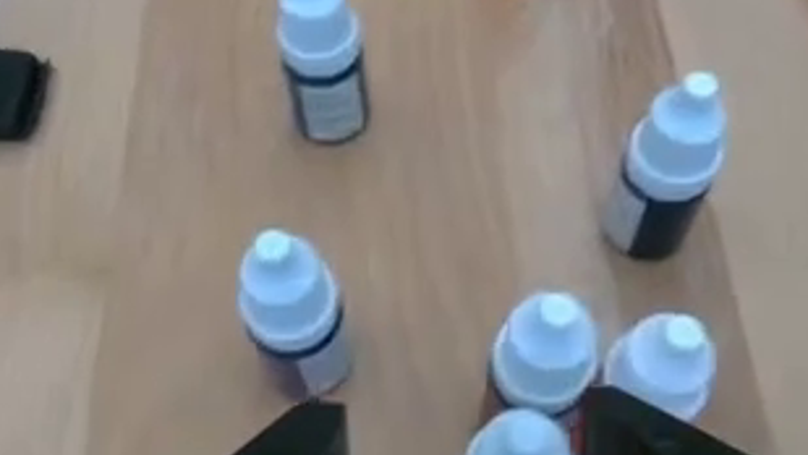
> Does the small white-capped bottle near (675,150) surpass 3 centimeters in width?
no
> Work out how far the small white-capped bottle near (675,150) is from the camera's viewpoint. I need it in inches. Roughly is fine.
about 6 inches
